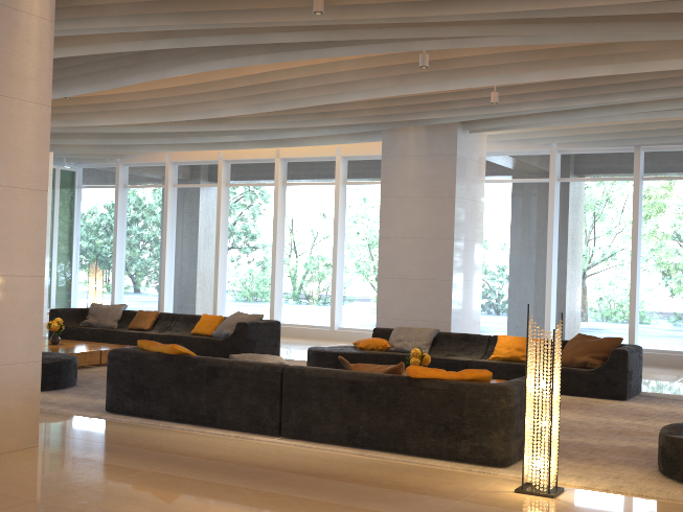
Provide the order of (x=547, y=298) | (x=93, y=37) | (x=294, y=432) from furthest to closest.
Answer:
(x=547, y=298)
(x=93, y=37)
(x=294, y=432)

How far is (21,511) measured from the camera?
199 inches

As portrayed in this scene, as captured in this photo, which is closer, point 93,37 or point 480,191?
point 93,37

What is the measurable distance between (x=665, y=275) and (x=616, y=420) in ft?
21.8

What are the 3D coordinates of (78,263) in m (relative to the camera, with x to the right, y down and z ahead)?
(-5.95, 0.18, 21.00)

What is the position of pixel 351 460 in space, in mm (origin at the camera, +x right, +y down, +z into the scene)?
(75, 1476, 6694)

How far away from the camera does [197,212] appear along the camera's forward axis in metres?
19.4

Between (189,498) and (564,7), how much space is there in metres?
4.70

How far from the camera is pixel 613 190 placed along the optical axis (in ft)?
50.2

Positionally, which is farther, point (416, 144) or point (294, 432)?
point (416, 144)

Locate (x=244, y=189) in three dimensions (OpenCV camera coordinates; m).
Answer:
(-1.98, -1.35, 18.86)

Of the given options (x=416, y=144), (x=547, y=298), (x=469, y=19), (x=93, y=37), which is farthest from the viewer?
(x=547, y=298)

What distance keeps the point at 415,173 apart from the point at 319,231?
4.24 m

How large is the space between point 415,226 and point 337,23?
6348 mm

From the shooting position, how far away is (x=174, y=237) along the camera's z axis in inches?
776

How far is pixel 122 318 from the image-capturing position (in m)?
14.7

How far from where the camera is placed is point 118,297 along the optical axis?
20.3 meters

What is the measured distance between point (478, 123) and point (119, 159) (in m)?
9.46

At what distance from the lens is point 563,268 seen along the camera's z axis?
1568 cm

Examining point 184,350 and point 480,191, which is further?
point 480,191

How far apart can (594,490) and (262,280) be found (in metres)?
13.0

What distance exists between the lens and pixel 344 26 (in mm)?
8562

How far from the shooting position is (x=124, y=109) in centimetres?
1422
